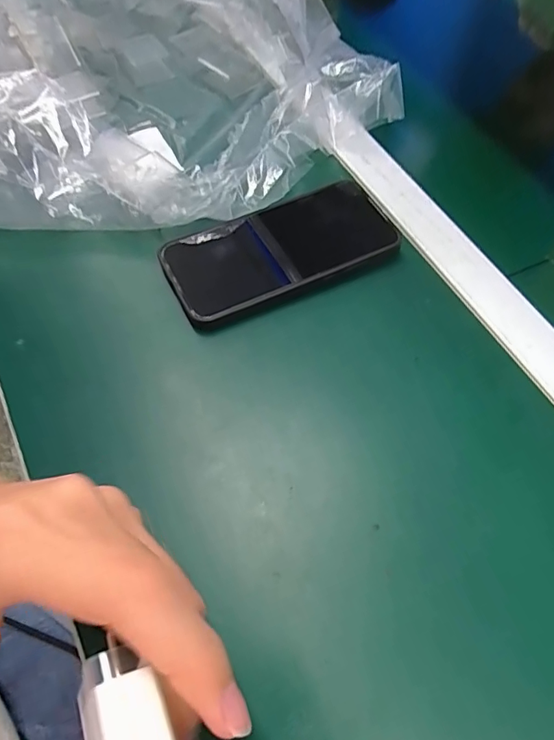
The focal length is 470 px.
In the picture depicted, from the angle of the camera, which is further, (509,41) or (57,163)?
(509,41)

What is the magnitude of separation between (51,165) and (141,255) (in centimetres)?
9.3

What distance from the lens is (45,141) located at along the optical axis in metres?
0.384

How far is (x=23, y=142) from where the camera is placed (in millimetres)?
381

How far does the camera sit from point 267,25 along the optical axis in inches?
20.39

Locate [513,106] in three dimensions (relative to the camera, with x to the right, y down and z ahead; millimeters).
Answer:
(567, -618, 1166)

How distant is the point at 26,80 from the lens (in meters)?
0.393

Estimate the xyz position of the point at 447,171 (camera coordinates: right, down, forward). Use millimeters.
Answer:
(562, -635, 1585)

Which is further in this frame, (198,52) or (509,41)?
(509,41)

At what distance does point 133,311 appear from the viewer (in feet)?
1.322

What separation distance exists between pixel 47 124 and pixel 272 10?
28.3 cm

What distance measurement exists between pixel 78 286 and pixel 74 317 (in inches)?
1.12

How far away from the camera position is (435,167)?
162.3 cm

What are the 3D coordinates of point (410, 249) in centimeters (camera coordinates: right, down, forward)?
(9.8, -8.5, 34.8)

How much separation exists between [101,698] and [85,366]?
0.350m

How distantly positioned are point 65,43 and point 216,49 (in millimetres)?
130

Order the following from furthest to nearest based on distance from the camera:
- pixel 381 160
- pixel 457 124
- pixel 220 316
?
1. pixel 457 124
2. pixel 381 160
3. pixel 220 316

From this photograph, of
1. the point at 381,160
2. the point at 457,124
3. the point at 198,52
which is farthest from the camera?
the point at 457,124

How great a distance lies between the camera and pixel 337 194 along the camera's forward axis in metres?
0.373

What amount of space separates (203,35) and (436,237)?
0.317 metres

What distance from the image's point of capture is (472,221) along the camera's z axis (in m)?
1.522

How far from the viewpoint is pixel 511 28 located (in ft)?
3.738

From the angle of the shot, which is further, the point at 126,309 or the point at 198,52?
the point at 198,52
